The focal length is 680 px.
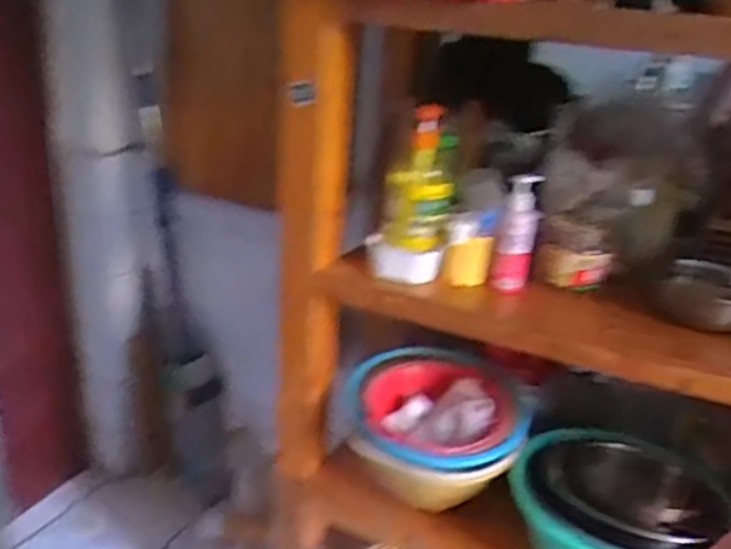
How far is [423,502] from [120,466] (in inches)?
39.96

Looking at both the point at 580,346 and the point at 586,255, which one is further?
the point at 586,255

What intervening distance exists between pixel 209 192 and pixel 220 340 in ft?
1.199

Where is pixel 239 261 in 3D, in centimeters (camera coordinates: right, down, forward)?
(-28.5, -2.9, 155.5)

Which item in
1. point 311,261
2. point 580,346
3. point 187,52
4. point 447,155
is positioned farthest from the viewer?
point 187,52

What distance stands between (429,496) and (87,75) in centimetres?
103.9

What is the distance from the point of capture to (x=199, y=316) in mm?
1650

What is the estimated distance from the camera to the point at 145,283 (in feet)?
5.296

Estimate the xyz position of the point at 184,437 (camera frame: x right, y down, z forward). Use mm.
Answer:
(-456, 409, 1723)

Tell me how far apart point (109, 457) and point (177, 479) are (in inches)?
7.14

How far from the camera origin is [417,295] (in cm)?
97.1

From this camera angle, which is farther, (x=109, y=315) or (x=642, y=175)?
(x=109, y=315)

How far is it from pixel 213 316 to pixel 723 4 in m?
1.228

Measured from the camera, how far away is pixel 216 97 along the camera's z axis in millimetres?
1365

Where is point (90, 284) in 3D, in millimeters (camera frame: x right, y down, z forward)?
(-647, 24, 1619)

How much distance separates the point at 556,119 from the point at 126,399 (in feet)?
4.010

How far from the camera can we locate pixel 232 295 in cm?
160.6

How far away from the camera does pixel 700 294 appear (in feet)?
3.123

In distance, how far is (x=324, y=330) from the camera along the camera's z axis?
3.589 ft

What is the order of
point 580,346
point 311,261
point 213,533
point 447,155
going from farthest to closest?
1. point 213,533
2. point 311,261
3. point 447,155
4. point 580,346

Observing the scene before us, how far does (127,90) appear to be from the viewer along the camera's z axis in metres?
1.414

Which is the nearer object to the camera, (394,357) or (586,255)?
(586,255)

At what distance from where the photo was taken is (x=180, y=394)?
1.638 metres
